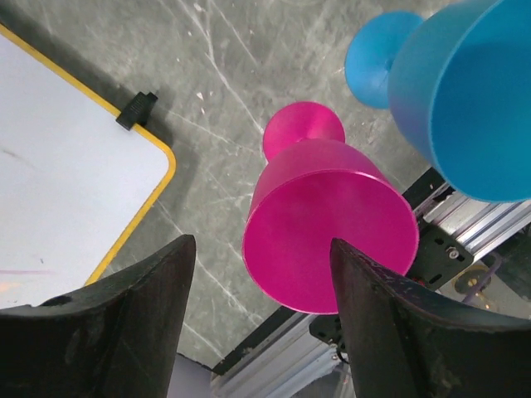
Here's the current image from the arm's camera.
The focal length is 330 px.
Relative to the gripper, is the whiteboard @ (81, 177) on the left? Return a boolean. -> true
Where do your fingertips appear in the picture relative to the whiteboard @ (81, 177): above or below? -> below
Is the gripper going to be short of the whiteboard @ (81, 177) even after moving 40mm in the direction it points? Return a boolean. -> true
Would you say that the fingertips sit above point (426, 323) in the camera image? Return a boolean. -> true
